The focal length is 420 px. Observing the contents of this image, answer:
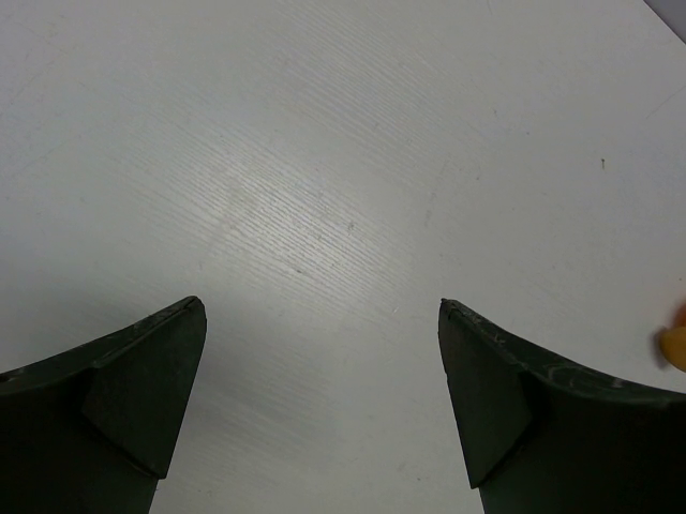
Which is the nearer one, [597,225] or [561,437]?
[561,437]

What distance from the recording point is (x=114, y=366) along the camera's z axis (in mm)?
90

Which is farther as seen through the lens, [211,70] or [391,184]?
[391,184]

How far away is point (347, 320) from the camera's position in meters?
0.311

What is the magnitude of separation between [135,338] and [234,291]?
0.186m

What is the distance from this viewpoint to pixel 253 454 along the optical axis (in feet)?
0.949

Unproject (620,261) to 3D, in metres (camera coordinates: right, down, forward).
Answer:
(0.270, 0.001, 0.394)

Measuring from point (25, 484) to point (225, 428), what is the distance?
23.1 centimetres

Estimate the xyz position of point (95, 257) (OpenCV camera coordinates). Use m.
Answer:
(-0.150, -0.002, 0.262)

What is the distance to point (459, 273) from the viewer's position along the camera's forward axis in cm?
34.1

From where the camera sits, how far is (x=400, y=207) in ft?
1.069

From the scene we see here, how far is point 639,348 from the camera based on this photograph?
15.77 inches

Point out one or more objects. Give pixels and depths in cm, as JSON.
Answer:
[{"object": "bare table", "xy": [321, 161], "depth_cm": 30.7}]

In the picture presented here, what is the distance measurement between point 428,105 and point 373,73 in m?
0.051

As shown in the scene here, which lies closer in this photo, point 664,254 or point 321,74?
point 321,74

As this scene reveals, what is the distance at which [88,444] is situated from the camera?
82 millimetres

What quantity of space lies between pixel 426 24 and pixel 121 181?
0.855ft

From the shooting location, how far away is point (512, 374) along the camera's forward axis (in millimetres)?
85
